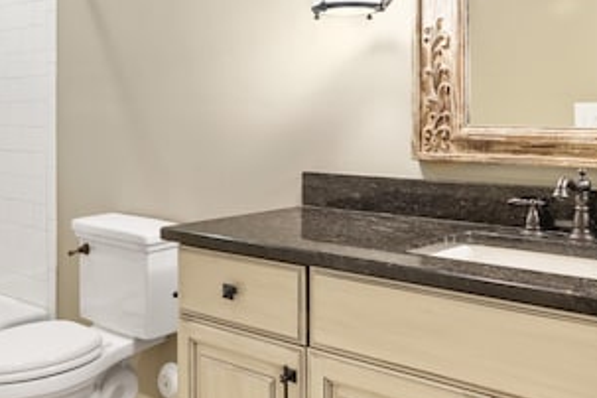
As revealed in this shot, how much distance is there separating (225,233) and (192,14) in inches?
41.8

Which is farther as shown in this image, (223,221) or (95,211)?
(95,211)

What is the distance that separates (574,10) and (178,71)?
4.37 ft

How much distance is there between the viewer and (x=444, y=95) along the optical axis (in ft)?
5.83

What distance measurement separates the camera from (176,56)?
2.42 metres

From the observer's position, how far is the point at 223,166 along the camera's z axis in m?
2.33

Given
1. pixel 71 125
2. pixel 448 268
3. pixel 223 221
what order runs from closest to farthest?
pixel 448 268, pixel 223 221, pixel 71 125

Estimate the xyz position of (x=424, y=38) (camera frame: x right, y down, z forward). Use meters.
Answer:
(0.32, -0.41, 1.79)

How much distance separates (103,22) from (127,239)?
0.88 m

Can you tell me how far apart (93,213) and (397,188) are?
1.39 m

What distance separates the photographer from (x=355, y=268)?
134 cm

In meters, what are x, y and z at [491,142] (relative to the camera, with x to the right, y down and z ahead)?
(0.46, -0.14, 1.72)

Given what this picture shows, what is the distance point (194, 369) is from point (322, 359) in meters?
0.38

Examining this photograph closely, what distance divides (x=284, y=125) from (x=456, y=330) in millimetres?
1051

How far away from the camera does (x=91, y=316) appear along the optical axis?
250cm

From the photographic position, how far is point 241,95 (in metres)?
2.25

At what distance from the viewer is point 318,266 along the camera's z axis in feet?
4.65

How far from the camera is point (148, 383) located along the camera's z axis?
2.66 m

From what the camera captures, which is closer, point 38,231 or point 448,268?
point 448,268

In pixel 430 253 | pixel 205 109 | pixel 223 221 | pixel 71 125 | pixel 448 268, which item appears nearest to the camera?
pixel 448 268

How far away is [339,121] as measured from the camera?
2011 millimetres

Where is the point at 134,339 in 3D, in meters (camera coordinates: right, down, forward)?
(-0.54, 0.46, 2.40)

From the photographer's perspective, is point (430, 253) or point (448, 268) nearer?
point (448, 268)
